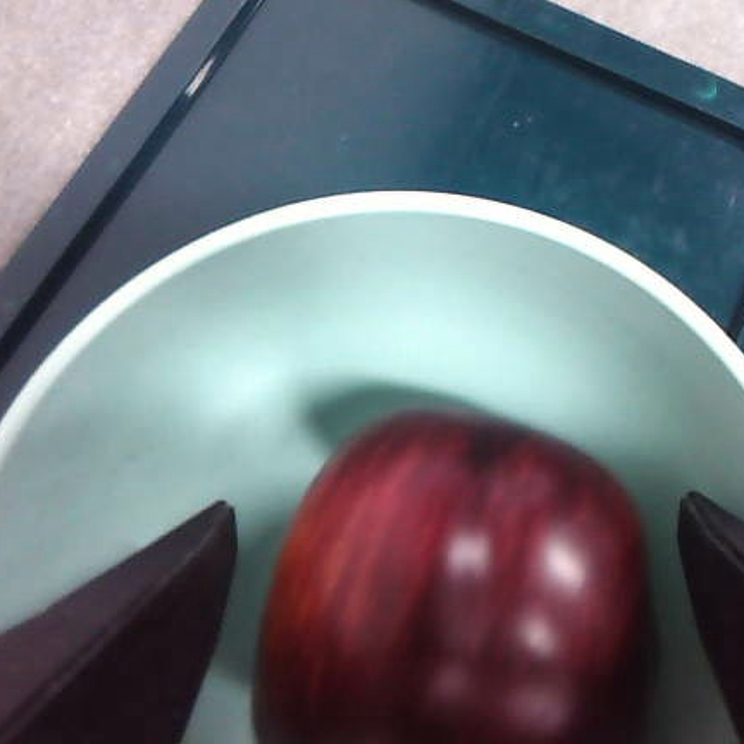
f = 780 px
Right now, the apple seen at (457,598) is 21 mm from the gripper tips.
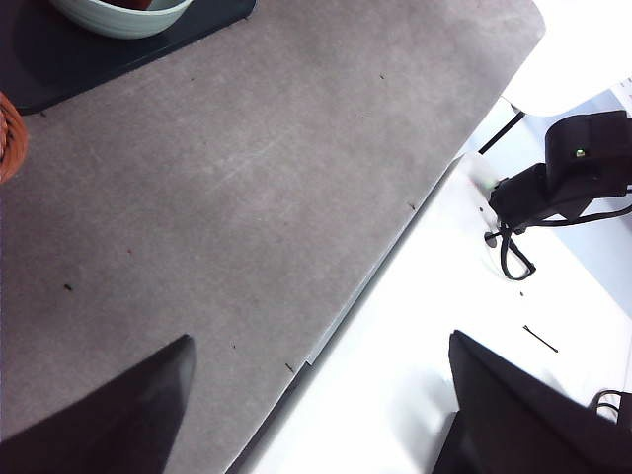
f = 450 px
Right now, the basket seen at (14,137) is 211 mm from the gripper tips.
